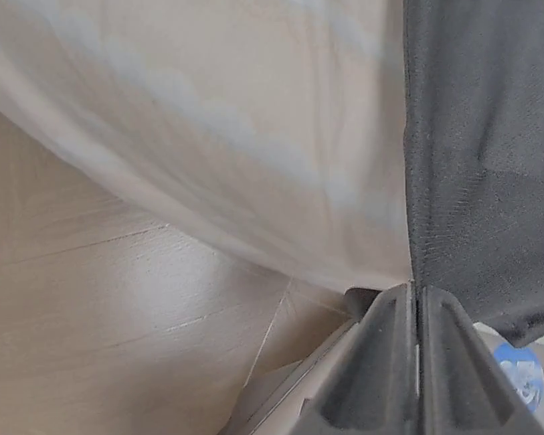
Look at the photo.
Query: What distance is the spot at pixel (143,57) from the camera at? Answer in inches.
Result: 5.7 in from the camera.
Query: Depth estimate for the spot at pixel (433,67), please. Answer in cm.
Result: Around 15.1 cm.
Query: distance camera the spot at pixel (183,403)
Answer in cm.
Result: Roughly 51.5 cm.
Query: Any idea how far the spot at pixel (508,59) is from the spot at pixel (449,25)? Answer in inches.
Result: approx 1.9 in
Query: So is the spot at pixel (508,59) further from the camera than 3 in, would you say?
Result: yes
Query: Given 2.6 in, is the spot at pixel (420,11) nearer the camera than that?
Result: no
